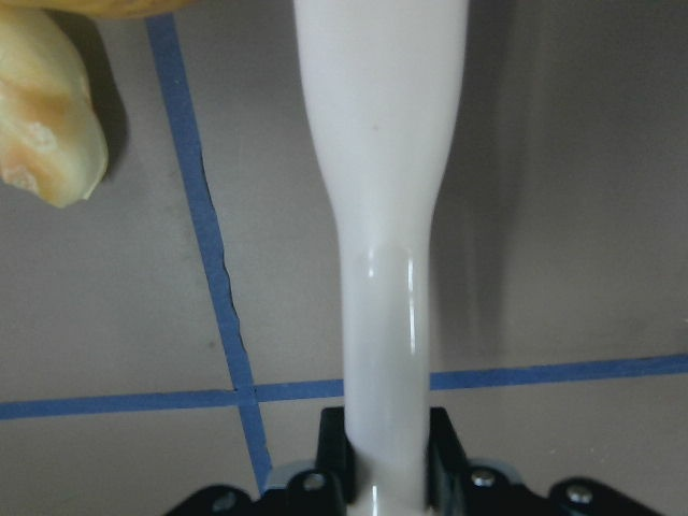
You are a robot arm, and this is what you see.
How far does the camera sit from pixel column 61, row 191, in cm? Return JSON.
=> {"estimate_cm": 17.2}
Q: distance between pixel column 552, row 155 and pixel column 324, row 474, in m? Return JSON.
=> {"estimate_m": 0.137}
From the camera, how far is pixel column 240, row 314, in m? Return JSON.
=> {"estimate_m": 0.216}
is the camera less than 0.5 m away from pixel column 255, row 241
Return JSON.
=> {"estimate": true}
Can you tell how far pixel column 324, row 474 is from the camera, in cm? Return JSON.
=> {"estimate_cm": 11.5}
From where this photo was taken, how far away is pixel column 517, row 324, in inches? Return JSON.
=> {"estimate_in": 8.4}
